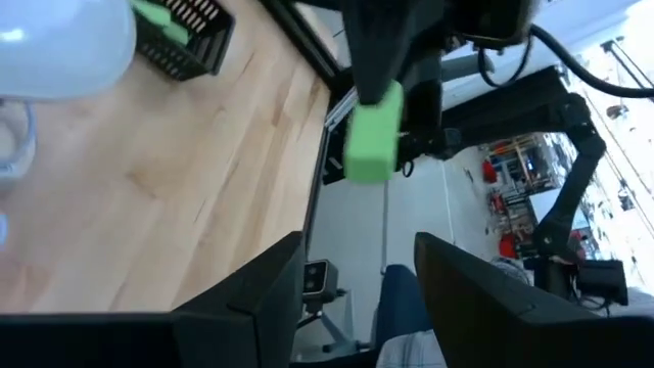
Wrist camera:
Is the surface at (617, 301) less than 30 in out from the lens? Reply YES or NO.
YES.

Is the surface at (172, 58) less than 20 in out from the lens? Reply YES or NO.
YES.

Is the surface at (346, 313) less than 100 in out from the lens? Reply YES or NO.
YES.

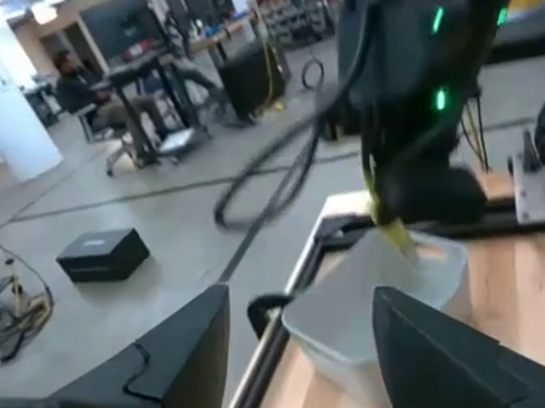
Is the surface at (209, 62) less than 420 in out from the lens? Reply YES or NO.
YES.

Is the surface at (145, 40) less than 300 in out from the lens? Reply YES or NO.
YES.

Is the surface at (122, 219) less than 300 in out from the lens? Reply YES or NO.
YES.

